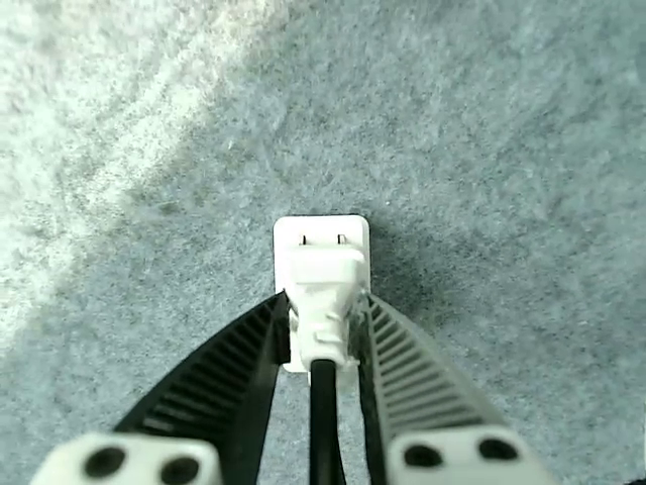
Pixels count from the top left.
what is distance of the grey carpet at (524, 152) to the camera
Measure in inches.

~4.1 inches.

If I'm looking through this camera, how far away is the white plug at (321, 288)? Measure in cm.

~12.4 centimeters.

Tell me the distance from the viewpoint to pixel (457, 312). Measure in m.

~0.141 meters.

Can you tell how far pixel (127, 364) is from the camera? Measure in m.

~0.158 meters.

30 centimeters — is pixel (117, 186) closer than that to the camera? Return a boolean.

True

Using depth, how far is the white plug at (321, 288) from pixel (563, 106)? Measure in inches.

~2.8 inches.

